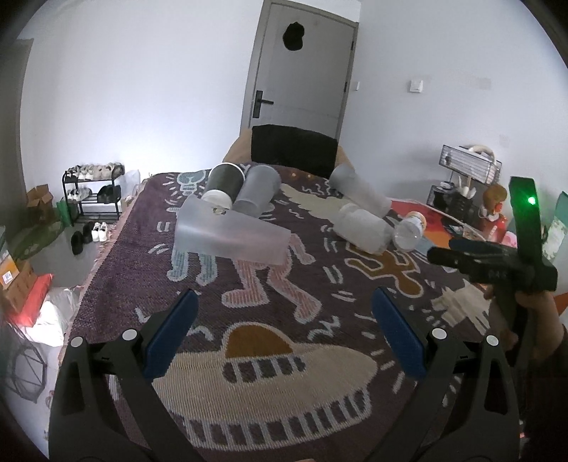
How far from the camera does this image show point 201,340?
192 mm

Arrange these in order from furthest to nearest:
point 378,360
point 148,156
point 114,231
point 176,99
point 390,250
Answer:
point 148,156, point 176,99, point 390,250, point 114,231, point 378,360

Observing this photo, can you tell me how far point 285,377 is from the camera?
0.567ft

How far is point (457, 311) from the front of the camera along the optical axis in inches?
10.40

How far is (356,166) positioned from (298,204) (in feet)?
4.277

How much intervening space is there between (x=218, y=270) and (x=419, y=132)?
50.61 inches

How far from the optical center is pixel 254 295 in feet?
0.871

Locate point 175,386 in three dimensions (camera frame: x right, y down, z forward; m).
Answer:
(-0.098, 0.143, 0.141)

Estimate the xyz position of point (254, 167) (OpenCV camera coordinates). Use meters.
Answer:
(-0.070, -0.141, 0.501)

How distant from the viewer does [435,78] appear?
783 mm

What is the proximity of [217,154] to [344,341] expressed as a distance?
1.782m

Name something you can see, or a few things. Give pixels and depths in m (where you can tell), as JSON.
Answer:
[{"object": "patterned blanket", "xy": [270, 377], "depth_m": 0.172}, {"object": "labelled cup", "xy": [410, 231], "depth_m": 0.393}, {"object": "dark cup", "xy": [223, 185], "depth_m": 0.406}, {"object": "shoe rack", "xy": [93, 188]}, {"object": "grey cup", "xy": [256, 192], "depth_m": 0.431}, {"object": "black cloth", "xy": [294, 149], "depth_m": 0.738}]

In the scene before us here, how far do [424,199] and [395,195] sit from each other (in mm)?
242

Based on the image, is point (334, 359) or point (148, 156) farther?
point (148, 156)

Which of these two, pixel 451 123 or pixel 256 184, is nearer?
pixel 256 184

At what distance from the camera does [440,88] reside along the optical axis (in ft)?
2.552

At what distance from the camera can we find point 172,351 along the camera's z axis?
73 mm

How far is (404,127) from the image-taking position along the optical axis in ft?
3.638
